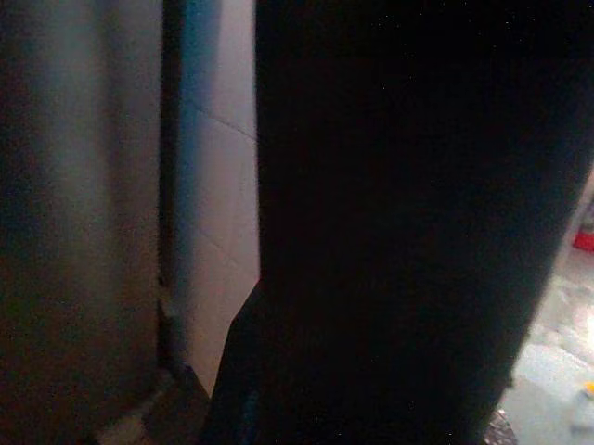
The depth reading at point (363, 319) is 6 centimeters.
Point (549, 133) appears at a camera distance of 5 centimeters.
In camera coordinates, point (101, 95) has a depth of 49 centimeters.
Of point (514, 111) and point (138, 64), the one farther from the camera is point (138, 64).
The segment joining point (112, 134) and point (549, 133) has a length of 57 centimeters.
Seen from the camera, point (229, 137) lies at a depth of 61 centimeters.
